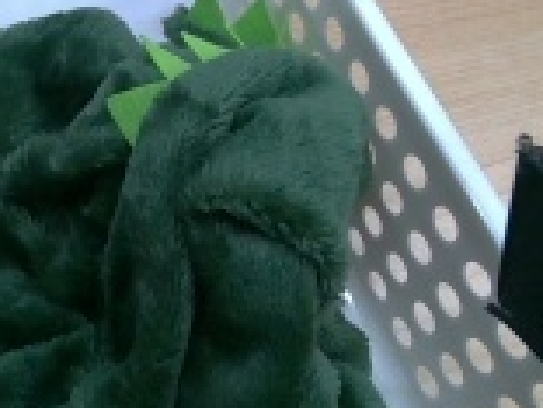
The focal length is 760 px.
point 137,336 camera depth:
14.1 cm
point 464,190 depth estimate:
17.4 cm
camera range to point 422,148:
18.2 cm
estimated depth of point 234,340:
14.3 cm
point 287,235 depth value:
14.4 cm
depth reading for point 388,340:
22.8 cm
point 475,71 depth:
28.0 cm
